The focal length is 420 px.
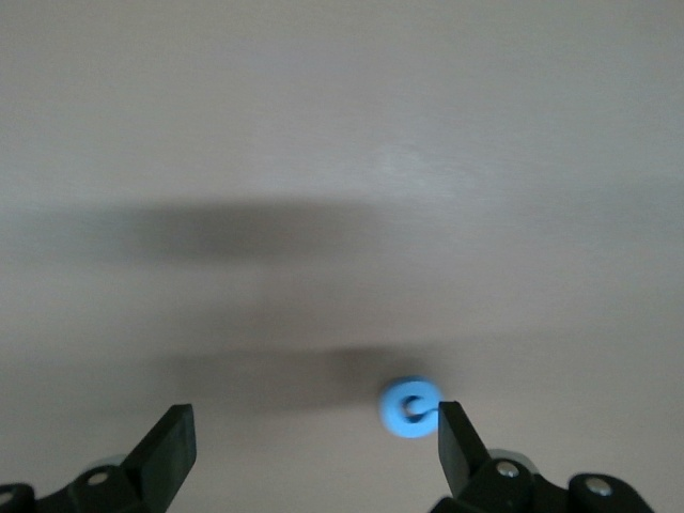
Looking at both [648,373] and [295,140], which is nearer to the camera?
[295,140]

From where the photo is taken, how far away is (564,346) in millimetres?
222

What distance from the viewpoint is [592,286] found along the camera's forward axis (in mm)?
219

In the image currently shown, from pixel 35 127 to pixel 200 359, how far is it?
137 millimetres

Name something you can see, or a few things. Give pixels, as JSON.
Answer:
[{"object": "blue ring letter", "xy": [407, 408]}]

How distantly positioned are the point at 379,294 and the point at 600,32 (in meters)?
0.170

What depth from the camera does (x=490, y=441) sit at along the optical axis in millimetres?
227

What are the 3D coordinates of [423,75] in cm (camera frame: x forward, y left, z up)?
(20.2, -3.9, 9.0)

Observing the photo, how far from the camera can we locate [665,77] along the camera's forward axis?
0.207 m

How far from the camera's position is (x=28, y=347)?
0.683 ft

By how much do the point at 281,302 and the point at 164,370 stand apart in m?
0.071

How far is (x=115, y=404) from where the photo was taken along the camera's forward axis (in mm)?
214

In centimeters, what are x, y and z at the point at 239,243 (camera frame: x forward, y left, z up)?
(20.7, 5.2, 0.8)

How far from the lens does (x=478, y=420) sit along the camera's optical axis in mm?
225

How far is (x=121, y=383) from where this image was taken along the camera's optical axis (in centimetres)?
21.3

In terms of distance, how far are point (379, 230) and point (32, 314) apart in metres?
0.180

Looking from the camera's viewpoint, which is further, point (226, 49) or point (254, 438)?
point (254, 438)
